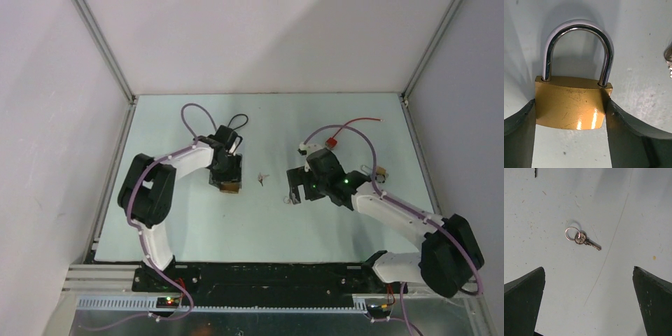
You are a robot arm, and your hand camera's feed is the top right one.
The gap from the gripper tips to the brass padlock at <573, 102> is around 2.4cm.
